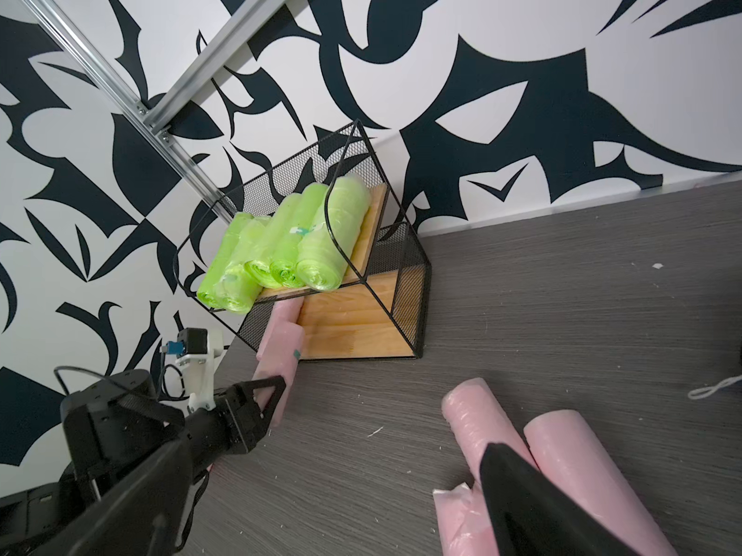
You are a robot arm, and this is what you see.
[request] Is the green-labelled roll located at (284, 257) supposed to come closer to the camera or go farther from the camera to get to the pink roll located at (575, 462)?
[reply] closer
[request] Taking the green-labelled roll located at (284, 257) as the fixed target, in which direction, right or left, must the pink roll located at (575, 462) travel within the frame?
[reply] left
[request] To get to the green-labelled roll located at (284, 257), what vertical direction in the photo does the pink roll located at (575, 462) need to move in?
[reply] up
